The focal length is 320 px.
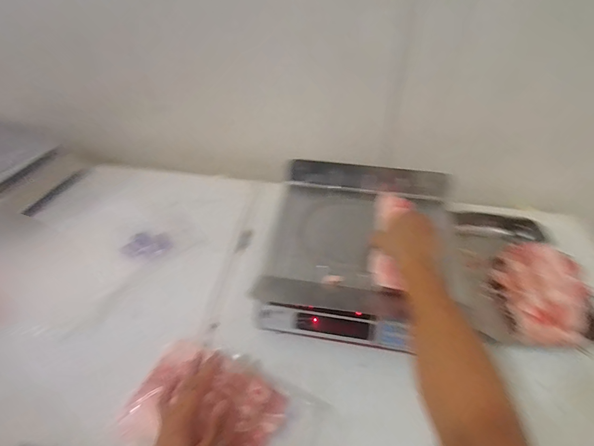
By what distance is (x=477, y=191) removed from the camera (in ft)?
2.707

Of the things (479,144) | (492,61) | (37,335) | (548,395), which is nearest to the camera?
(548,395)

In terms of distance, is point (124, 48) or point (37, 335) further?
point (124, 48)

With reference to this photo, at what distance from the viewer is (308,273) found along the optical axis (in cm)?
56.3

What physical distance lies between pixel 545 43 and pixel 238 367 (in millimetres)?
850

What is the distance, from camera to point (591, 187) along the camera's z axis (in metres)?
0.767

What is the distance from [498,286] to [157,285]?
695 mm

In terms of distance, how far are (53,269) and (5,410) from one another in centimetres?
26.2

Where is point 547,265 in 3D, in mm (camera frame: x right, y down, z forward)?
(486, 82, 622)

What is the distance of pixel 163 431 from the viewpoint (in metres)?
0.425

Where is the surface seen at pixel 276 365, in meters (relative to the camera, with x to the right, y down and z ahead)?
(-0.035, 0.243, 0.547)

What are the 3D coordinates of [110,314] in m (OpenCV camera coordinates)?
(-0.359, 0.177, 0.619)

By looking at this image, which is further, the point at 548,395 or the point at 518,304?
the point at 518,304

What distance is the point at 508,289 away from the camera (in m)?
0.633

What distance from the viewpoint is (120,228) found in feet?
2.448

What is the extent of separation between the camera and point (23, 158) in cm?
78.2

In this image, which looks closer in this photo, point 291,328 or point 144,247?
point 291,328

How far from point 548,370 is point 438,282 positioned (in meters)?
0.334

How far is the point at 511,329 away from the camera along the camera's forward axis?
59.6 cm

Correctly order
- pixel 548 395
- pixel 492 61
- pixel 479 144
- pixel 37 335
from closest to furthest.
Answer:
1. pixel 548 395
2. pixel 37 335
3. pixel 492 61
4. pixel 479 144

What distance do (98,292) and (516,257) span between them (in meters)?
0.851

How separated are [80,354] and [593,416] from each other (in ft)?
2.797

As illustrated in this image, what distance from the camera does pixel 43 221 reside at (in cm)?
77.0
